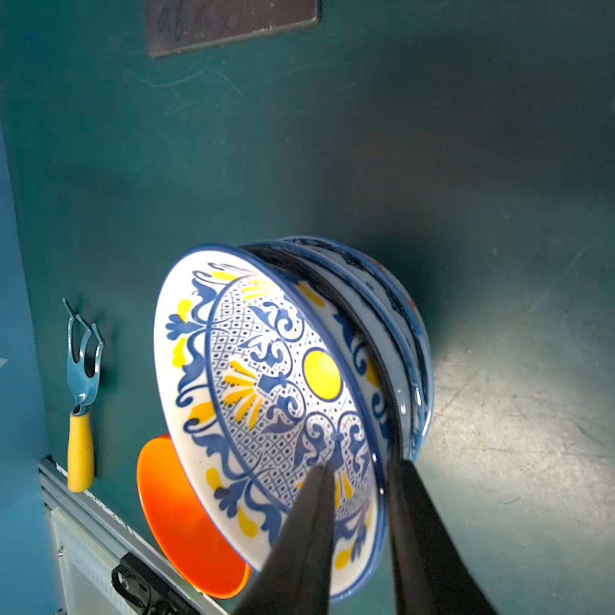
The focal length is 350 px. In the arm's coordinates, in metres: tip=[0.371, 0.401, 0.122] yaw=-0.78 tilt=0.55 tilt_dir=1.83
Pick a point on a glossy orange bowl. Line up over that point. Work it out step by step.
Glossy orange bowl: pixel (200, 554)
Going straight down, the gripper lands at: (368, 495)
Offset right in the picture ≈ -0.171 m
Offset up in the picture ≈ -0.162 m
Picture right, in the arm's axes = (cos(yaw), sin(yaw)) = (cos(-0.78), sin(-0.78)) = (0.711, -0.703)
Picture up, in the arm's axes = (-sin(yaw), cos(yaw)) = (0.703, 0.711)
Move = offset right · picture right + offset up · picture up = -0.171 · (0.711, -0.703) + (-0.162) · (0.703, 0.711) = (-0.235, 0.005) m
Goal = tip + move = (0.371, 0.401) + (-0.235, 0.005) = (0.136, 0.406) m
Length of the move = √((-0.235)² + 0.005²) = 0.235 m
Lined up already (within 0.02 m)? 0.235 ≥ 0.02, so no
